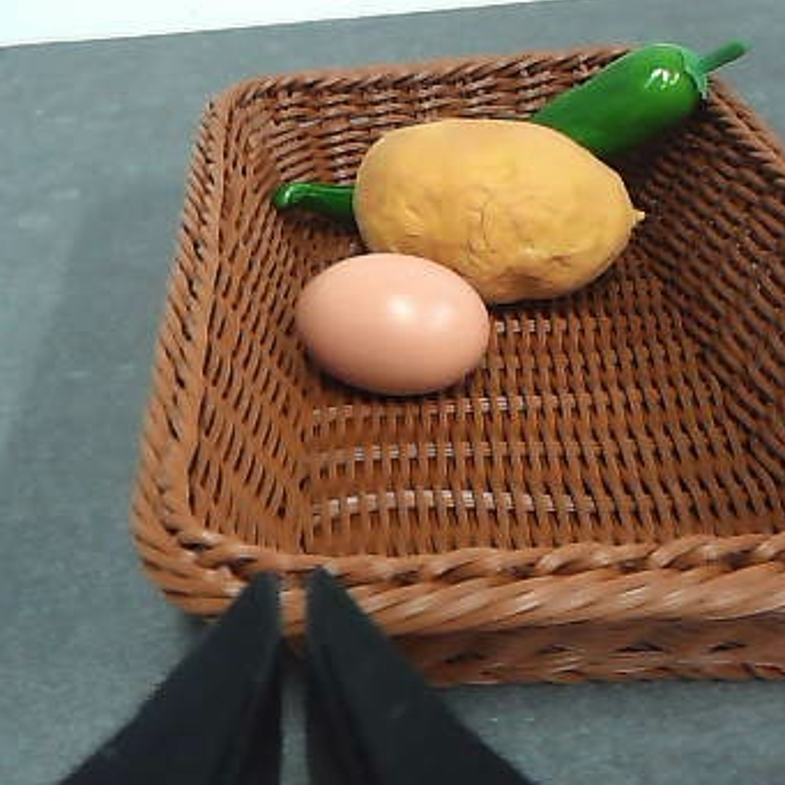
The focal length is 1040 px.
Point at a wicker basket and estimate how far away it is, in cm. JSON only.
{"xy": [719, 463], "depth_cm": 29.6}
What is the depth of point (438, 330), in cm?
30.9
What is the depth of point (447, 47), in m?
0.647
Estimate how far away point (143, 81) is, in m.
0.630
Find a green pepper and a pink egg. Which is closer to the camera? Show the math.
Green pepper: at (648, 90), depth ≈ 37.6 cm
Pink egg: at (397, 325), depth ≈ 30.8 cm
Comparison: 30.8 < 37.6
Answer: pink egg
